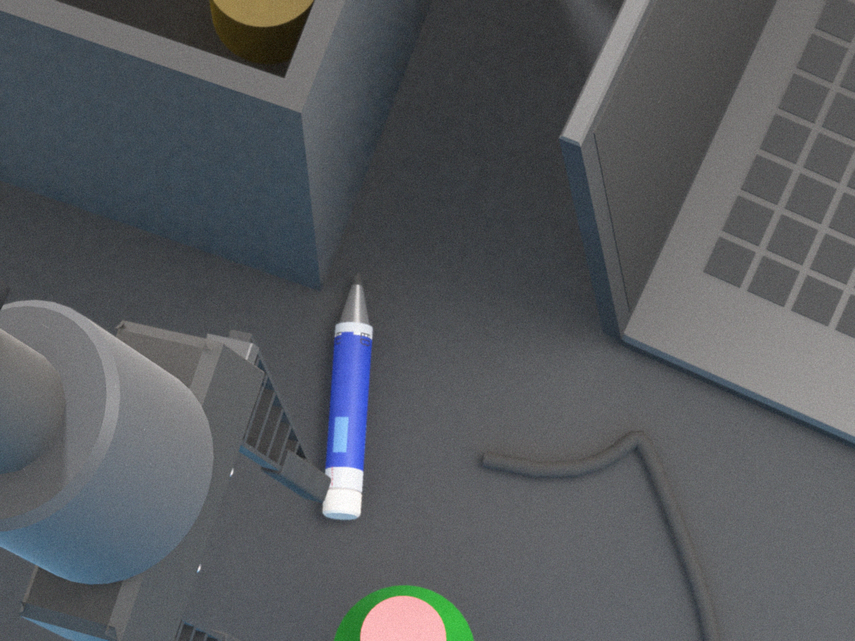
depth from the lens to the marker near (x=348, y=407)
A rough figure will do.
1.3 m.

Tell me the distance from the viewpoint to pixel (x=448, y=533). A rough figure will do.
1.3 m.

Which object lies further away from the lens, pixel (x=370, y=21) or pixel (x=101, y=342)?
Pixel (x=370, y=21).

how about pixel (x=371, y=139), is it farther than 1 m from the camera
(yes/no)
Yes.

